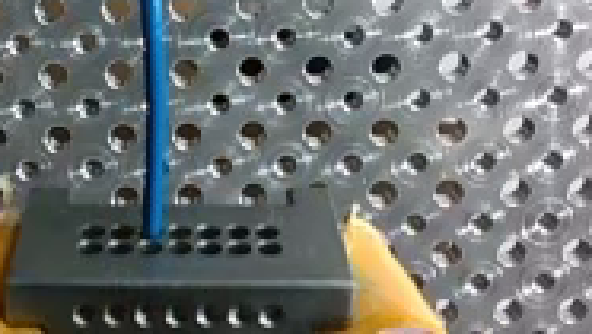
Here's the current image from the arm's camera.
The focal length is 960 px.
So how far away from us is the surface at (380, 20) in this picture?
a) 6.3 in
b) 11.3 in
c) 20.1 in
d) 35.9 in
b
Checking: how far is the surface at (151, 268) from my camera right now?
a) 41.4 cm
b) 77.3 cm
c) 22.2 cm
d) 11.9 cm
d
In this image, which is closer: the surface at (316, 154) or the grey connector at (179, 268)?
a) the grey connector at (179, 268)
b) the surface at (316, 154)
a
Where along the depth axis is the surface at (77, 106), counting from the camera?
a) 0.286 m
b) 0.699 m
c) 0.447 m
a
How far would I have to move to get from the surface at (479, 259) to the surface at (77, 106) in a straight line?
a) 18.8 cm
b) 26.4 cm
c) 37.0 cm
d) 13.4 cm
d
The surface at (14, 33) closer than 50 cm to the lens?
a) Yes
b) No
a
